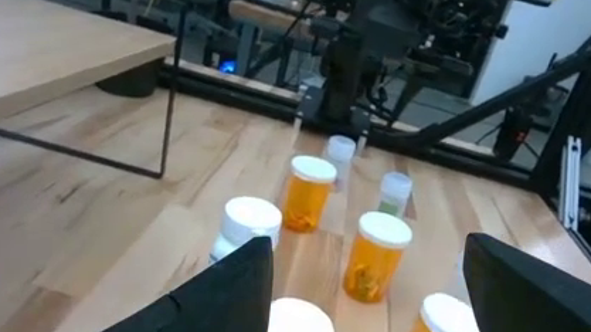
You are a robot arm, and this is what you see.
(1) From this vantage point, how far off is pixel column 95, row 237? A rough figure will do.
Solution: About 384 mm from the camera.
(2) For this image, determine the depth of pixel column 525, row 291. A rough figure will do.
Solution: It's about 76 mm away.
(3) camera to pixel column 533, row 222 distance pls
A rough figure will do.
Solution: It's 636 mm away.
(4) is pixel column 360, row 73 further away than 2000 mm from cam
Solution: no
(5) whether pixel column 346, row 77 is farther from the viewer than pixel column 432, row 78
Solution: yes
(6) what is distance of pixel column 393, row 297 to the camera
A rough figure will do.
Solution: I'd say 401 mm.
